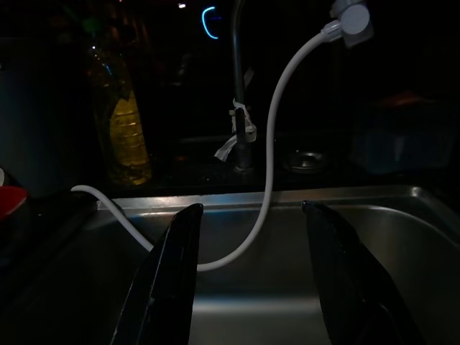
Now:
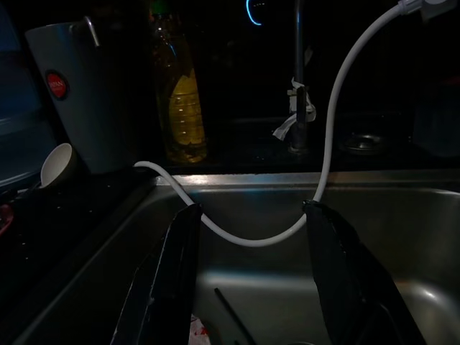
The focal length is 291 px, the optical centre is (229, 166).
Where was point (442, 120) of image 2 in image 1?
[374, 139]
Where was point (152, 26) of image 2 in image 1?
[89, 44]
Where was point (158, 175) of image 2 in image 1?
[97, 199]
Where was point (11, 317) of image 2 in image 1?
out of view
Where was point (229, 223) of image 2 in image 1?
hidden
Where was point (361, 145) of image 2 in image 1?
[304, 164]
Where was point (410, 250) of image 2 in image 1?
hidden
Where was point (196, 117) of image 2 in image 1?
[138, 137]
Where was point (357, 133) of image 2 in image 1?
[301, 151]
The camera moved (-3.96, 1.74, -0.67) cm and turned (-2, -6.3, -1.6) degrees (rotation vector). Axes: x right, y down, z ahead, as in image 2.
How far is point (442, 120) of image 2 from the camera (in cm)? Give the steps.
Match in image 1: (374, 139)
Lens distortion: small
Corrected for the turn = (374, 139) rotated by (2, 6.3, 1.6) degrees = (418, 131)
Parallax in x = 418 − 442 = -24 px
Pixels from centre = 418 − 229 = 189 px
Depth = (focal length × move right − pixels from centre × move ahead) ÷ parallax = (291 × (-3.96) − 189 × (-0.67)) ÷ (-24) = (-1152.36 − (-126.63)) ÷ (-24) = -1025.73 ÷ (-24) = 42.7 cm
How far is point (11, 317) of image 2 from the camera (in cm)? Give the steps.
Match in image 1: out of view, so can't triangulate
Estimated depth ≈ 26.4 cm
